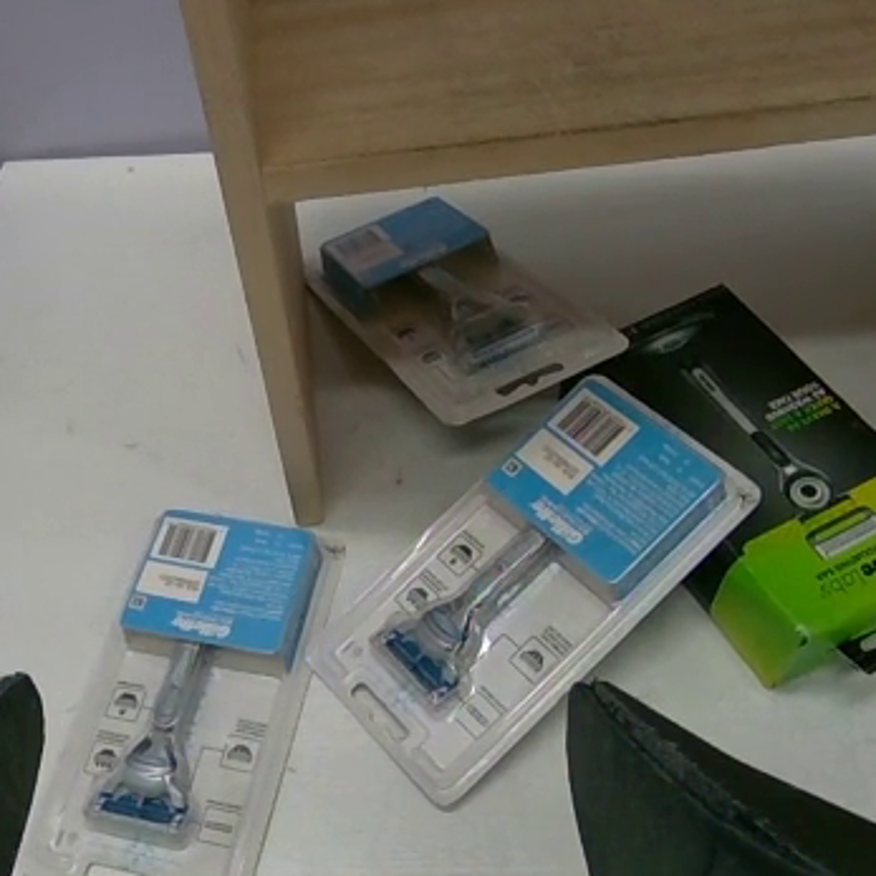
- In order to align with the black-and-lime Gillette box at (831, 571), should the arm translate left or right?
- Looks like right.
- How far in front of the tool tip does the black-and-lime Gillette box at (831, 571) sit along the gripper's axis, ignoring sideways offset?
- 190mm forward.
